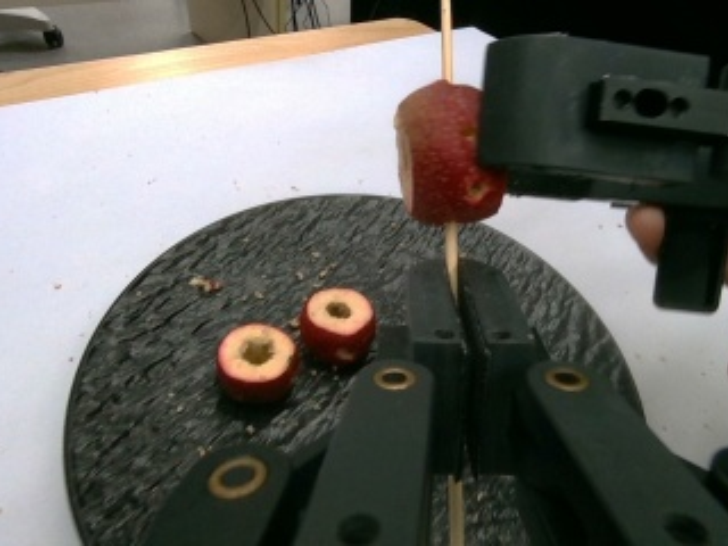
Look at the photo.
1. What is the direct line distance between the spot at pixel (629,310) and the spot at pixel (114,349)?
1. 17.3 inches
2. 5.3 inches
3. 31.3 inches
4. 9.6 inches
4
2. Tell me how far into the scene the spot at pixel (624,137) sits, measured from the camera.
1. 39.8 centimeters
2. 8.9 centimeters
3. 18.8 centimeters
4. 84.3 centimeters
2
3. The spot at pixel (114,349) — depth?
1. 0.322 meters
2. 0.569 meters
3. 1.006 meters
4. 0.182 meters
4
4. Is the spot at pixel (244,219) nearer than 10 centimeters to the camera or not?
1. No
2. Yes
1
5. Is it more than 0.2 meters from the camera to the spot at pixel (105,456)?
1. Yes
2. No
2
